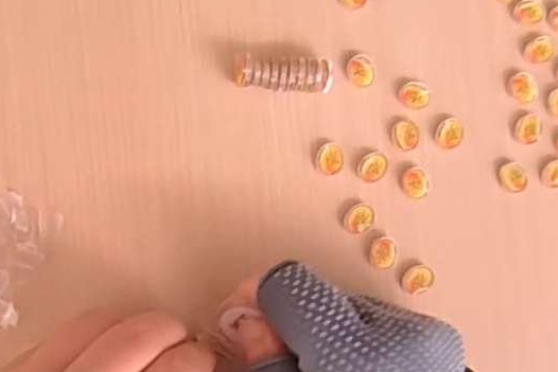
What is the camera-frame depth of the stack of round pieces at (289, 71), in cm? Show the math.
Edges: (234, 71), (332, 76)
Physical span across the line of sight ~ 4.3 cm
Span in the image = sqrt((332 - 234)**2 + (76 - 71)**2) = 98 px
Focal length ~ 600 px
Depth = focal length * physical span / span in the image = 600 * 4.3 / 98 = 26.3 cm
